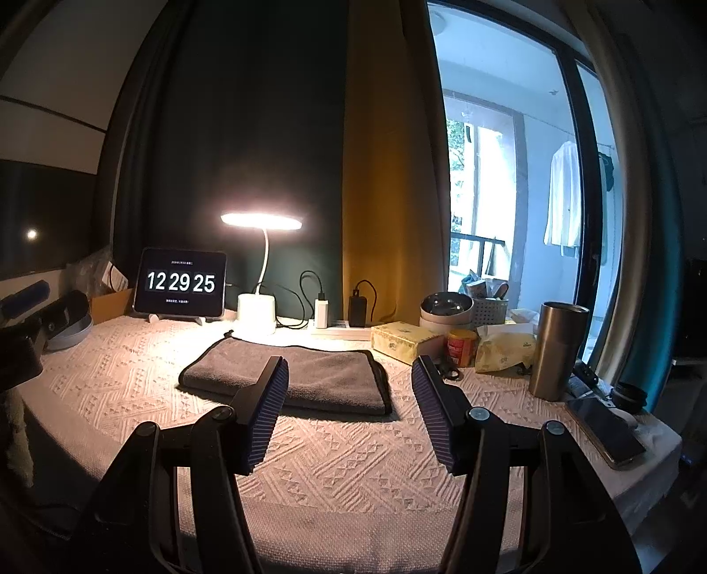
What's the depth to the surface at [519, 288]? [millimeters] 2143
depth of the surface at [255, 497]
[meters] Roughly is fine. 0.17
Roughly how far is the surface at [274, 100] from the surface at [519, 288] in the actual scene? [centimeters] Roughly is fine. 240
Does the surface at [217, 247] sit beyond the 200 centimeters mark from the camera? No
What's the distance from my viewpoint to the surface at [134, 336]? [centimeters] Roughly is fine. 44
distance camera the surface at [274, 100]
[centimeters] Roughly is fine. 58
